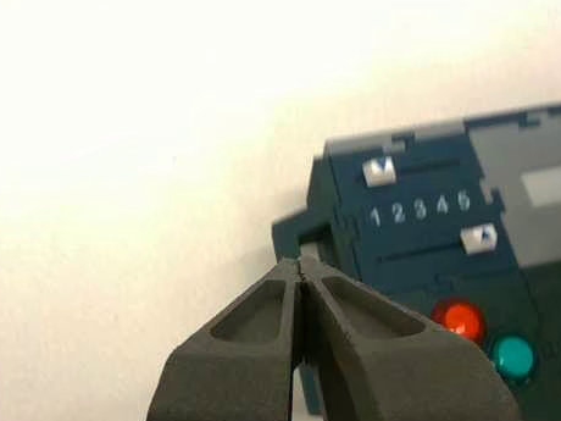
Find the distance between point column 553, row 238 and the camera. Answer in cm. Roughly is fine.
about 34 cm
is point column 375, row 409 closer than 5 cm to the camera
nope
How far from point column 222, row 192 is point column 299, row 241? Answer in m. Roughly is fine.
about 0.12 m
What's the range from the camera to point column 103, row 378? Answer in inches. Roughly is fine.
about 15 in
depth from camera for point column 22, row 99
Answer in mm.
about 466 mm
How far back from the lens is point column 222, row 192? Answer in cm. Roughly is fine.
about 44 cm
